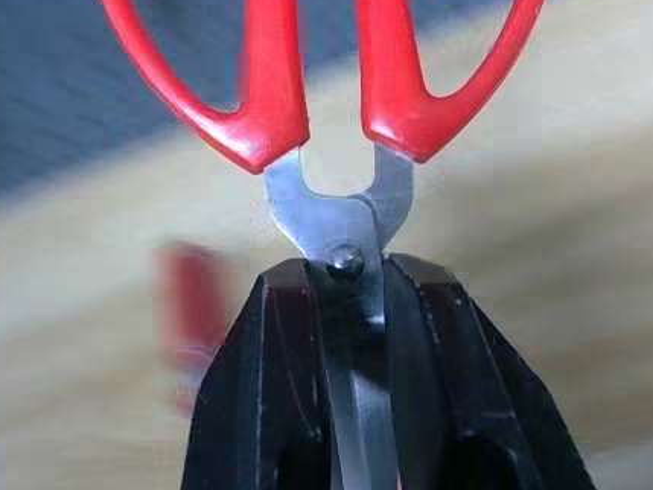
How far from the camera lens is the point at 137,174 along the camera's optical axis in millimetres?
349

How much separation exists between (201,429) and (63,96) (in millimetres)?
299

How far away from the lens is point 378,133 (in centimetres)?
9.5

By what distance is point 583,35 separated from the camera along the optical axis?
0.980 ft

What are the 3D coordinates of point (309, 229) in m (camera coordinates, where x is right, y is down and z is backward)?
(-0.003, -0.003, -0.097)

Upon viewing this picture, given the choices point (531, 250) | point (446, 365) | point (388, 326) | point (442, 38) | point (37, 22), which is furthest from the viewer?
point (442, 38)

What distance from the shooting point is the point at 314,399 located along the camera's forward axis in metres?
0.066

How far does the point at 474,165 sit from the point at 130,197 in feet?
0.630

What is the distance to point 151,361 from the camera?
0.273 meters

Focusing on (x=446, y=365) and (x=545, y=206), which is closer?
(x=446, y=365)

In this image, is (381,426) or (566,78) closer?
(381,426)

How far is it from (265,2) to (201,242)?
22.1 cm

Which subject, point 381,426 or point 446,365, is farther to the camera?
point 381,426

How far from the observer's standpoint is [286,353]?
0.235 ft

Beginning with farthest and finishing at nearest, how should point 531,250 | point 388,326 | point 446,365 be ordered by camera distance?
point 531,250
point 388,326
point 446,365

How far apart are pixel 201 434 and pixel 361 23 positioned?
0.066 m

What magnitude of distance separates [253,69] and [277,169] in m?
0.016

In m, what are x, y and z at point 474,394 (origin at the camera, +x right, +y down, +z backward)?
(0.017, 0.017, -0.070)

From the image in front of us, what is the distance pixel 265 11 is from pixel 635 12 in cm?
27.0

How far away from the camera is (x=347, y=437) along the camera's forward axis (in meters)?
0.096

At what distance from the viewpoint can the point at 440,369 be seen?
72mm

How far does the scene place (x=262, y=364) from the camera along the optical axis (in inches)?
2.76

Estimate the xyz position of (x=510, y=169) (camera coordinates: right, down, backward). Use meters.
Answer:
(0.081, -0.034, -0.269)
